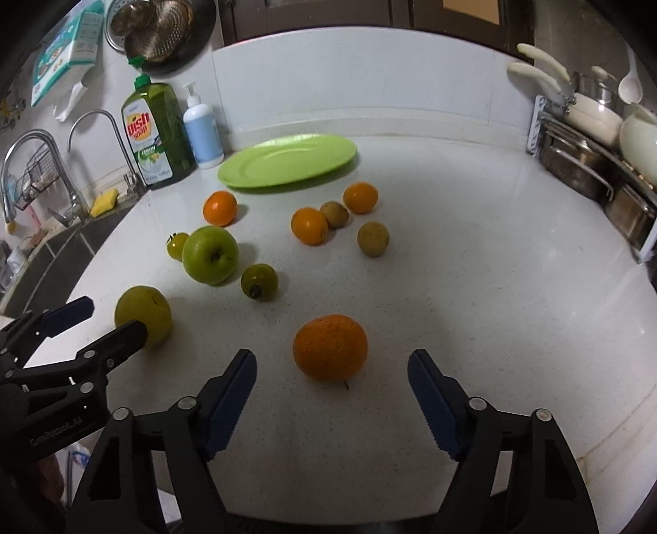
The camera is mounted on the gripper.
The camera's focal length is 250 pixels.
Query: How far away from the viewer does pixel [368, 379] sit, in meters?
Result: About 0.143 m from the camera.
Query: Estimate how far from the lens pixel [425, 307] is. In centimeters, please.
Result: 17.5 cm.
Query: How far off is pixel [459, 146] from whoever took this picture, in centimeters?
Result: The depth is 41.7 cm.
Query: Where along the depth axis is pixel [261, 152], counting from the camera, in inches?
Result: Roughly 15.8 in.
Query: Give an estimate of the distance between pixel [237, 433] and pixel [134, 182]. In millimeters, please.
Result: Approximately 570 mm.
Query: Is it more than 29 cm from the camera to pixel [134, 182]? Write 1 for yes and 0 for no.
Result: 1
